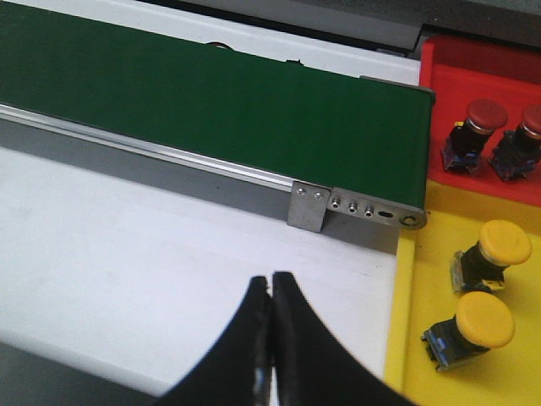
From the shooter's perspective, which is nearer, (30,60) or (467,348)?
(467,348)

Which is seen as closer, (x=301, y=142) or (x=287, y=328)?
(x=287, y=328)

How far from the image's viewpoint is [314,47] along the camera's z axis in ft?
1.898

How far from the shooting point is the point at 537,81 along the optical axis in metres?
0.545

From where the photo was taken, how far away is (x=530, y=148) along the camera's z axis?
417mm

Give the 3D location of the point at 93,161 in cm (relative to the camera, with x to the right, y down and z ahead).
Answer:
(-18.7, -3.4, 44.8)

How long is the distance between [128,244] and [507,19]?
1.604 ft

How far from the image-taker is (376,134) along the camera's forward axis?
15.29 inches

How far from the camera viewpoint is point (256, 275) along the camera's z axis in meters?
0.377

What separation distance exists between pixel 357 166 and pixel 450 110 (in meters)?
0.223

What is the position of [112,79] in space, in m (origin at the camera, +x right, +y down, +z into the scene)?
(-0.155, -0.113, 0.417)

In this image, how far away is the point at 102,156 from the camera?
452 millimetres

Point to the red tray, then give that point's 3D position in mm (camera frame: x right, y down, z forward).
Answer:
(473,59), at (269, -174, 549)

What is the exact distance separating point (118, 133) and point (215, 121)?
3.45 inches

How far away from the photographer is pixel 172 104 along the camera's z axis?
1.313ft

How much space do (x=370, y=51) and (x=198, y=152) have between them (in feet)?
1.104

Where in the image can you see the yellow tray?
(473, 288)

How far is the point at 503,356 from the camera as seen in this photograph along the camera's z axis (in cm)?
34.3

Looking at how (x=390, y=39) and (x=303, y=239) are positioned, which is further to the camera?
(x=390, y=39)
